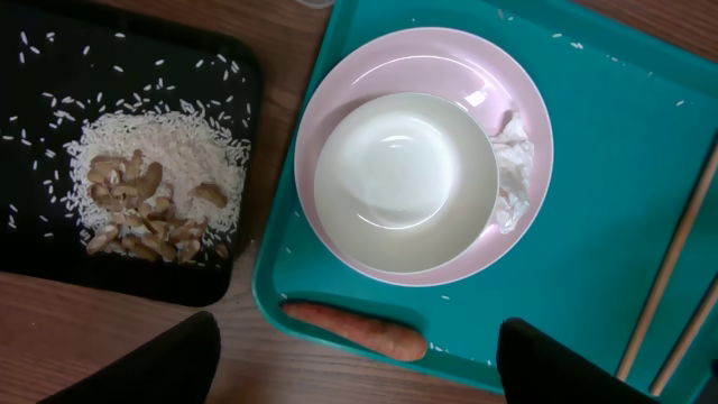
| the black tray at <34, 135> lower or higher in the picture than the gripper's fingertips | higher |
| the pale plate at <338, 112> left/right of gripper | left |
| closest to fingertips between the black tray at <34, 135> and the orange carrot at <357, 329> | the orange carrot |
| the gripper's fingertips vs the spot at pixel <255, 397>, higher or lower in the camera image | higher |
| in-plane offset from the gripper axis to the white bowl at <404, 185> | right by 3.4 centimeters; down by 3.9 centimeters |
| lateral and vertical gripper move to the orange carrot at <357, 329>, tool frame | left by 0.2 centimeters; down by 14.9 centimeters |
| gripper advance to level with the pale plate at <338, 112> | 19.1 centimeters |
